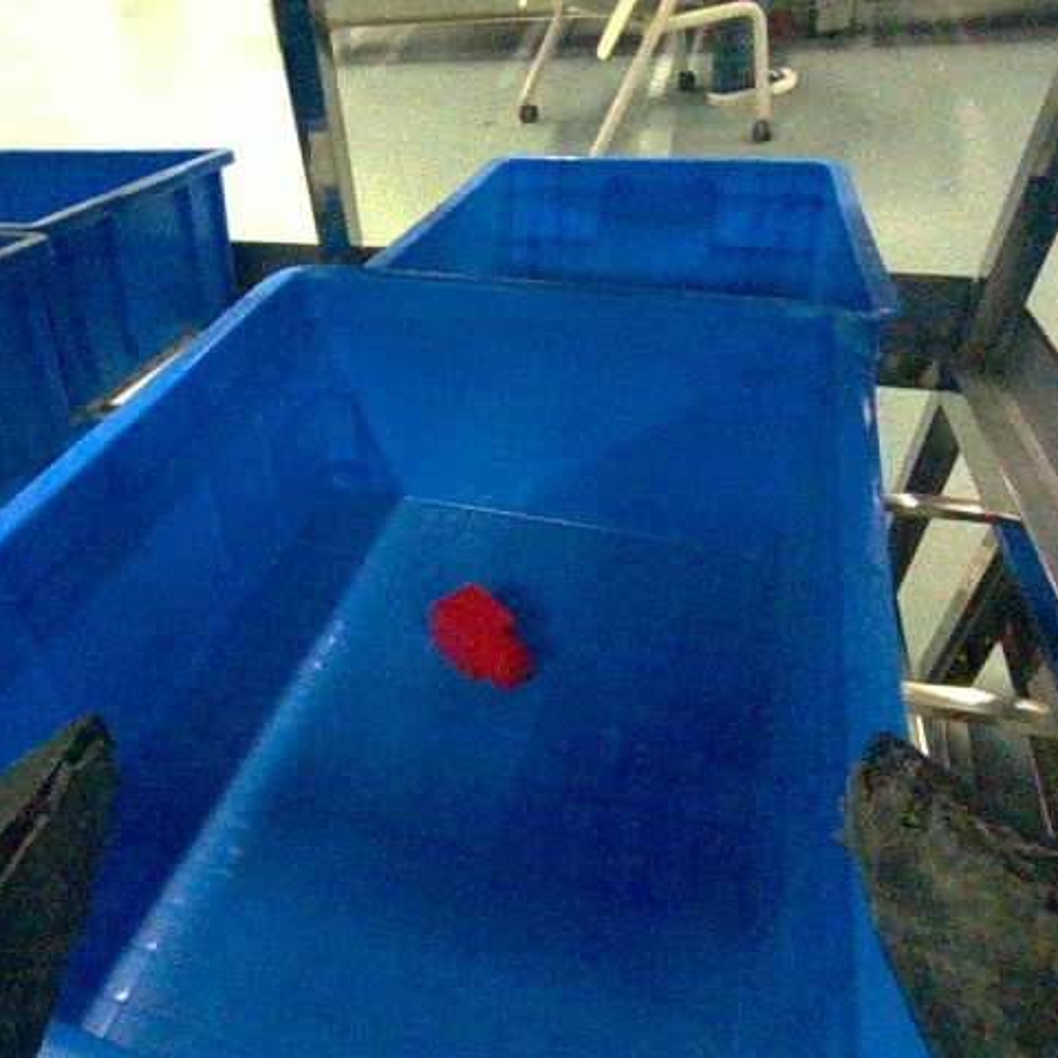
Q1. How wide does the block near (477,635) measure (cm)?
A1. 4.4 centimeters.

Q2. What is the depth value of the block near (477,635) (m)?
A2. 0.473 meters.

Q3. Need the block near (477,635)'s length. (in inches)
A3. 2.5 inches.

